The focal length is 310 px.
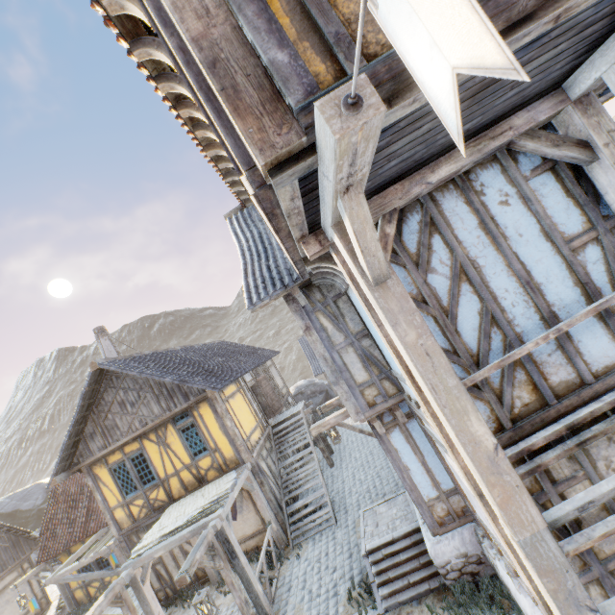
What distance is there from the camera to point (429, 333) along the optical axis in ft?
8.04

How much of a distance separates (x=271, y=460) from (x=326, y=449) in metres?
2.97

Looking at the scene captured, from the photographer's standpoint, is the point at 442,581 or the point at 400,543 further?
the point at 400,543

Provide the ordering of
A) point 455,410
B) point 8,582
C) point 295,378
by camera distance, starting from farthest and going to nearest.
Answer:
point 295,378 > point 8,582 > point 455,410

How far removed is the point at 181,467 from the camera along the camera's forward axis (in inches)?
452

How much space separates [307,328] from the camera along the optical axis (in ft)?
20.7

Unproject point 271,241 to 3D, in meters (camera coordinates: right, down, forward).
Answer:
(-0.83, -1.52, 7.09)

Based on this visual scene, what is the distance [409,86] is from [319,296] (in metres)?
4.65

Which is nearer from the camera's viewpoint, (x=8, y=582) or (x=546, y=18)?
(x=546, y=18)

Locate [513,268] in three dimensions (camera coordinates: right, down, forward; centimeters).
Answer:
(225, -43, 336)

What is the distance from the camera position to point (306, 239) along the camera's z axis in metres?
3.15

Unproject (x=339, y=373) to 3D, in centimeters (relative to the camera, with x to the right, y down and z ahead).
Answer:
(65, 133, 622)

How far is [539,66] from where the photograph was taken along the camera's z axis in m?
2.39

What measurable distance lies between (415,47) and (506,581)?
7.39m

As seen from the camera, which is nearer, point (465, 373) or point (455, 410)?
point (455, 410)

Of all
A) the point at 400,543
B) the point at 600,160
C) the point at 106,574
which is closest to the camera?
the point at 600,160

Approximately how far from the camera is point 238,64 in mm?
1690

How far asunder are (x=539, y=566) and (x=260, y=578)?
10.3m

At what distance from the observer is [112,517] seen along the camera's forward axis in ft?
37.8

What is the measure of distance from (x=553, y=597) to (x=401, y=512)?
21.7 ft

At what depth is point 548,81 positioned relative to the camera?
9.18 feet

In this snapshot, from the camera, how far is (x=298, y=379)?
176ft

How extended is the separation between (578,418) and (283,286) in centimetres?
447
